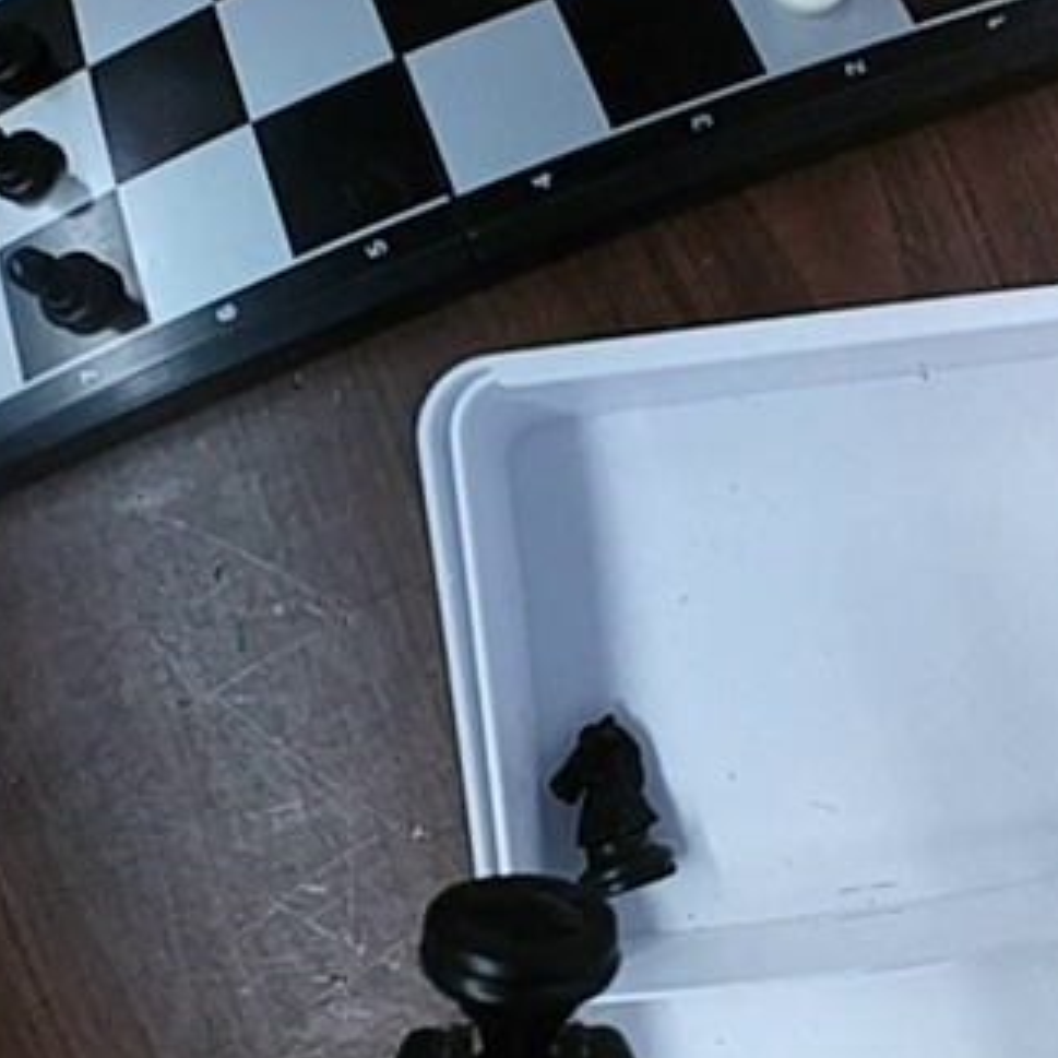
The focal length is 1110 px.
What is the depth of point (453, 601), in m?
0.169
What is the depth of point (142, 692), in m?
0.220
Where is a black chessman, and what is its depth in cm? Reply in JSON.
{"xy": [597, 781], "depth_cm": 19.2}
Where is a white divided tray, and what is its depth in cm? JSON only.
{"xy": [866, 617], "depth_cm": 19.4}
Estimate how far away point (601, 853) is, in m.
0.186
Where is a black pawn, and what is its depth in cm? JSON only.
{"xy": [8, 54], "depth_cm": 21.5}
